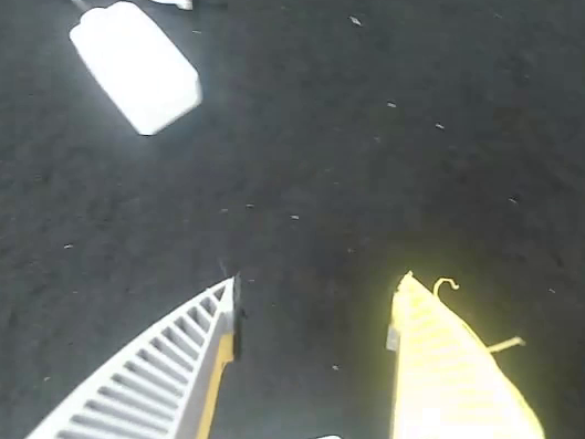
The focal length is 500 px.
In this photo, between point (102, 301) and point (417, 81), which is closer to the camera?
point (102, 301)

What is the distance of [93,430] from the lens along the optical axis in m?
0.077

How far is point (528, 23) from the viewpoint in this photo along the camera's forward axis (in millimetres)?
248

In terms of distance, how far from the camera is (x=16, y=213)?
7.83 inches

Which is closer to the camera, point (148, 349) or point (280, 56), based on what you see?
point (148, 349)

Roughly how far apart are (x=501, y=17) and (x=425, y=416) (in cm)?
22.6

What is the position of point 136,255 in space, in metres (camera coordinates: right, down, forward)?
(-0.062, 0.015, 0.199)

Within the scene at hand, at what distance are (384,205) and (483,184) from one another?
47 mm

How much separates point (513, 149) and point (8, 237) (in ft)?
0.711

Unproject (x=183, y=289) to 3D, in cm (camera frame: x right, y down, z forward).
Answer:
(-4.3, 2.7, 19.7)

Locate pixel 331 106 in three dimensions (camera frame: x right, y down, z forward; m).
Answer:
(0.017, -0.050, 0.225)

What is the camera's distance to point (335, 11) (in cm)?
23.9

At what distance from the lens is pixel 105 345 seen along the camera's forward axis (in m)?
0.189

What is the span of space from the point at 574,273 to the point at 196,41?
0.635 feet

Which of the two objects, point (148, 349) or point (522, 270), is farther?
point (522, 270)

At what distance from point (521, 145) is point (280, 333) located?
0.452 feet

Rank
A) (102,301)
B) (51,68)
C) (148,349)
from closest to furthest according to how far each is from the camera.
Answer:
(148,349)
(102,301)
(51,68)

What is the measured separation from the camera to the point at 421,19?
242 mm

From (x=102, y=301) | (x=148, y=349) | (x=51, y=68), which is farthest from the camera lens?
(x=51, y=68)

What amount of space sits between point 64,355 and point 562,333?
0.646 ft

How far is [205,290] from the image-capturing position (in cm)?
19.8

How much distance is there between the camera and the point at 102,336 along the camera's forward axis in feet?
0.623

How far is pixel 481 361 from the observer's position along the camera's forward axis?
0.298ft
